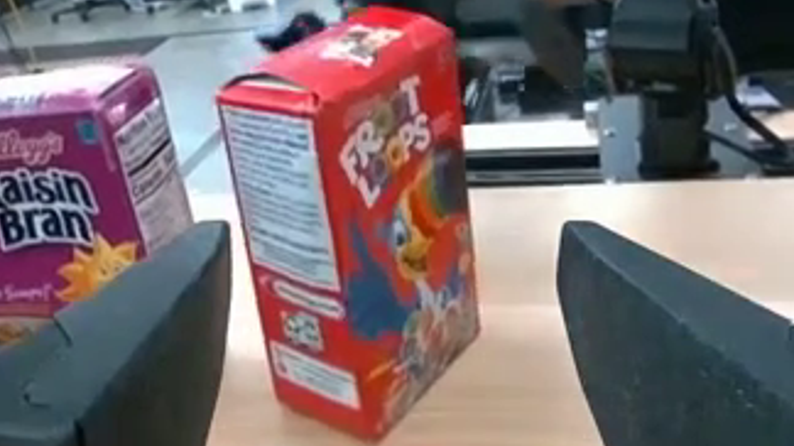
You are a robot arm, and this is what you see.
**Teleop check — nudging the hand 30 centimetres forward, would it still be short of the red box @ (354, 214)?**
no

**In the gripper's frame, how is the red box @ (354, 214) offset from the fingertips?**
left by 0.5 centimetres, down by 5.0 centimetres and forward by 11.4 centimetres

